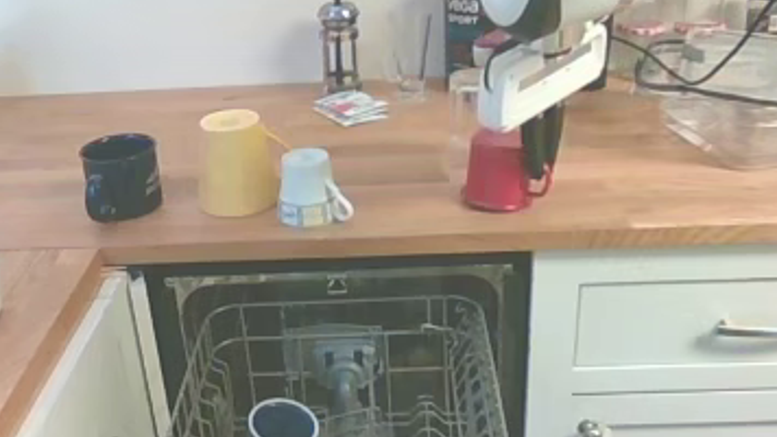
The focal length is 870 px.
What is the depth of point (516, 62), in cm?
91.6
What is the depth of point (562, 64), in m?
0.975
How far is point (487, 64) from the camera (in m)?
0.905
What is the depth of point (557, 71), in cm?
96.9
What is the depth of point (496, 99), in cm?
92.0
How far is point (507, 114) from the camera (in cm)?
92.8
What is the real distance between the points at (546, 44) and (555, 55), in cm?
2.6
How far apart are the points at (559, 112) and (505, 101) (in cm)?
12.5
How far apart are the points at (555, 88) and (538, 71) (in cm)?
4.3
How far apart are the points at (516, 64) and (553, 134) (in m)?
0.140
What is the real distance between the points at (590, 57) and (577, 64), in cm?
2.6
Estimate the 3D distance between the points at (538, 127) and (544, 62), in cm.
8.3
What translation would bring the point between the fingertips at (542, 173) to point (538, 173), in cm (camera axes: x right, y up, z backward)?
-0.9, 0.0, 1.2
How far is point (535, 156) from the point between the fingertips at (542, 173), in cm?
3.7
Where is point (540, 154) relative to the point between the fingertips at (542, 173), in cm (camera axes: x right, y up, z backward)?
-1.2, 2.3, 3.5
